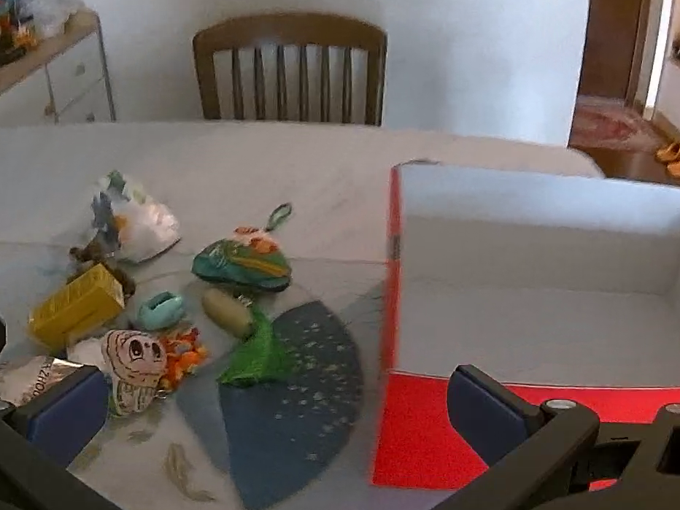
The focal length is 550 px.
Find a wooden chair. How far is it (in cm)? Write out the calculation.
Location: (290, 68)
Edges: (193, 63), (385, 70)
Size in pixels = √((385 − 193)² + (70 − 63)²) = 192 px
Real size ≈ 45.0 cm
Distance = focal length × real size ÷ size in pixels = 550 × 45.0 ÷ 192 = 128.9 cm
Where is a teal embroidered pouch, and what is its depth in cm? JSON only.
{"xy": [242, 263], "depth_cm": 44.3}
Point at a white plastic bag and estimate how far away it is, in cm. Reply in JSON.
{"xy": [135, 222], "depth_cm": 48.8}
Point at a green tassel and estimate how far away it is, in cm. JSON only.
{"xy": [259, 357], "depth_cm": 39.4}
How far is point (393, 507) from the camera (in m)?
0.295
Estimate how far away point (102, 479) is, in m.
0.316
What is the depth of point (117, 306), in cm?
40.6
